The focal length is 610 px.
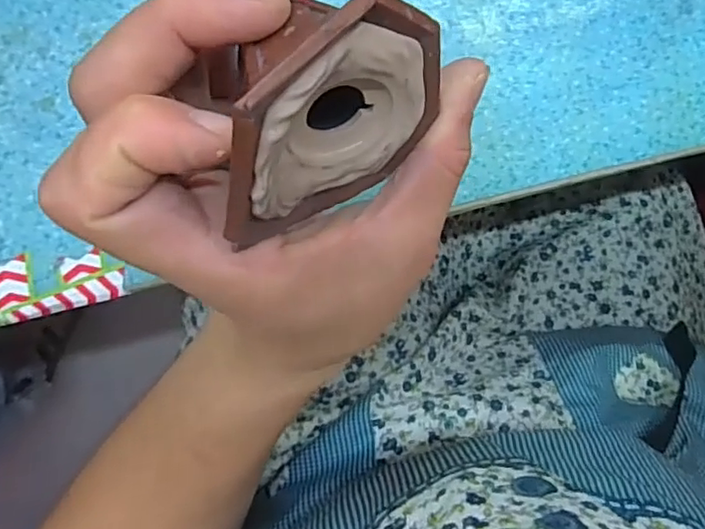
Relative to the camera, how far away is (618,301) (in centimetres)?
42.7

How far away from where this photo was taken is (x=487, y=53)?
0.251m

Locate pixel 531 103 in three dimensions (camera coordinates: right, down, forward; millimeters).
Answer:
(80, -71, 254)

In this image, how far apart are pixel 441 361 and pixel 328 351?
21.1 cm

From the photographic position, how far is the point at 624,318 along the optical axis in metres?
0.426

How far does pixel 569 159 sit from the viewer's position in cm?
25.9

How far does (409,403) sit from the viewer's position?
1.205ft

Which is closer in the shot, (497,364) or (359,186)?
(359,186)

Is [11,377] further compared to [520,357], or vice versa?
[11,377]

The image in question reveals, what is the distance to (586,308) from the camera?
430 millimetres

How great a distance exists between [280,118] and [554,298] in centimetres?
35.6

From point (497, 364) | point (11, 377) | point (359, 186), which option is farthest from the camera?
point (11, 377)

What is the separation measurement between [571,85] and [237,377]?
18.1cm

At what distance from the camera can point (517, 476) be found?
9.22 inches

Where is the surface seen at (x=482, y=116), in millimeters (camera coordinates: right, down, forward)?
(58, -65, 256)

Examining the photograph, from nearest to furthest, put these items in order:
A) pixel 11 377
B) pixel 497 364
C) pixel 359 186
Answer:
pixel 359 186, pixel 497 364, pixel 11 377

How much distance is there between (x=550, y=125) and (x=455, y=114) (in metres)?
0.118

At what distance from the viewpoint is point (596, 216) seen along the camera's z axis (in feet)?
1.428

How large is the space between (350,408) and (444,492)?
0.161m

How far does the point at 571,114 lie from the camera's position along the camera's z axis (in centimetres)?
25.5

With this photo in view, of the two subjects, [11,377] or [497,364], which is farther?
[11,377]

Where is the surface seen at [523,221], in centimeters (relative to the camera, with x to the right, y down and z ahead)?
(13.6, -3.4, 46.4)

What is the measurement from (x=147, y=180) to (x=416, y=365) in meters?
0.284
